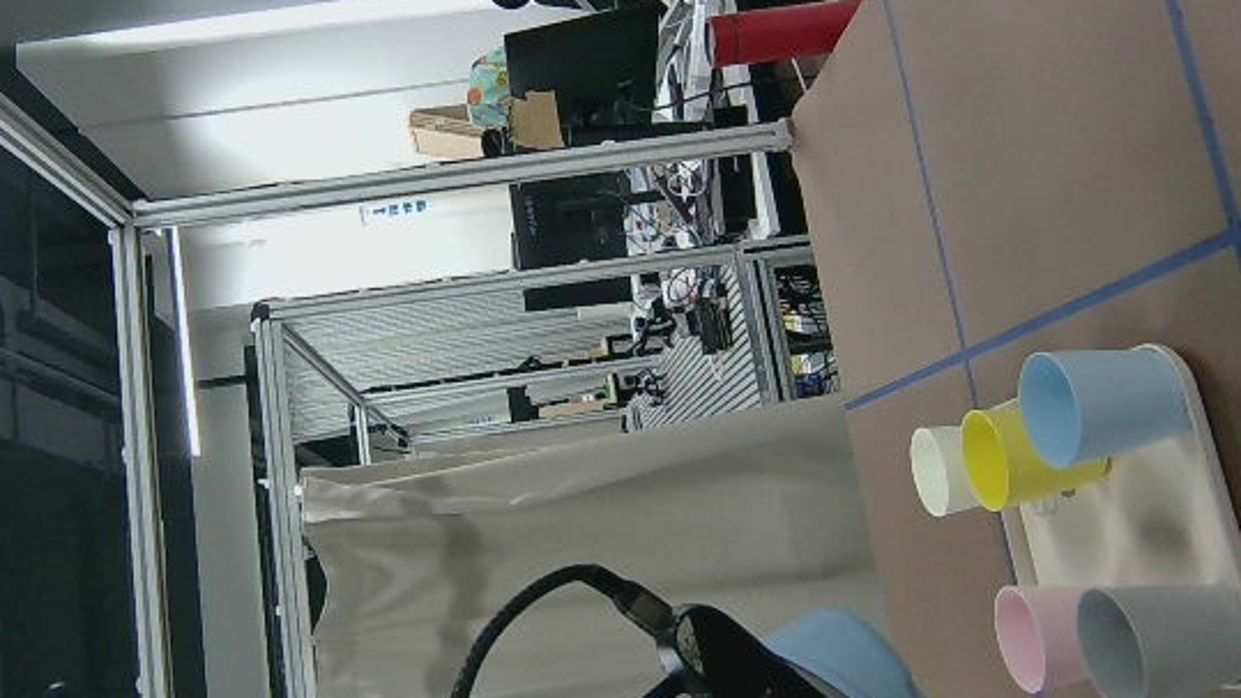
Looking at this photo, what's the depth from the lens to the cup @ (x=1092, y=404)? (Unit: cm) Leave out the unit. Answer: 65.6
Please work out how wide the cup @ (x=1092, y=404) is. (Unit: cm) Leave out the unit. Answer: 6.6
